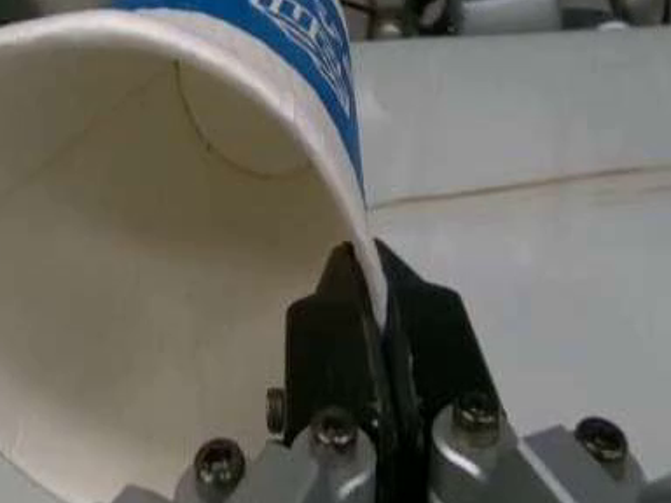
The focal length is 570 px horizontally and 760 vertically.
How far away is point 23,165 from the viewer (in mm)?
154

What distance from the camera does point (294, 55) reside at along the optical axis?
0.137 m

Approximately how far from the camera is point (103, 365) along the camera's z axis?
0.182 metres

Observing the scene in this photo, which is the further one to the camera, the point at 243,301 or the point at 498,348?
the point at 498,348

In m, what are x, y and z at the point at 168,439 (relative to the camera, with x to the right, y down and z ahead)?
(-0.054, 0.045, 0.177)

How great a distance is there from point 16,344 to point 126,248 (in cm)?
4.2

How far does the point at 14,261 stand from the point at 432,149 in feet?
1.382

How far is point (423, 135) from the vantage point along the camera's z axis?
550 mm

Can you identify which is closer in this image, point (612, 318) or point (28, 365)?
point (28, 365)

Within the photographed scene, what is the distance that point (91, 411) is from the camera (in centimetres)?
17.6

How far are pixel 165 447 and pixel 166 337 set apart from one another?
30 mm

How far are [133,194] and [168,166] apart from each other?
0.015 metres

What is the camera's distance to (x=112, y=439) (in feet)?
0.575

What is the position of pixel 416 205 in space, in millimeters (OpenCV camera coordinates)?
(68, -29, 484)

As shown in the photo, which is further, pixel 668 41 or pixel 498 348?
pixel 668 41

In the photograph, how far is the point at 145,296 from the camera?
192mm

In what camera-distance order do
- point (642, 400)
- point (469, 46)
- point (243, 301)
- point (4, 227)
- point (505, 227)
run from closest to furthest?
point (4, 227) → point (243, 301) → point (642, 400) → point (505, 227) → point (469, 46)

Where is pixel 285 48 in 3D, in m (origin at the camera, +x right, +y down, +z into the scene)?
(-0.012, -0.037, 0.136)

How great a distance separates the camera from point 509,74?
0.603 metres

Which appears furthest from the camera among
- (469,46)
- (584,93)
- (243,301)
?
(469,46)

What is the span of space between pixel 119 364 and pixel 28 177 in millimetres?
54

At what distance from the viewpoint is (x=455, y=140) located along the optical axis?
1.770 feet

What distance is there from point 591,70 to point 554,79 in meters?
0.038
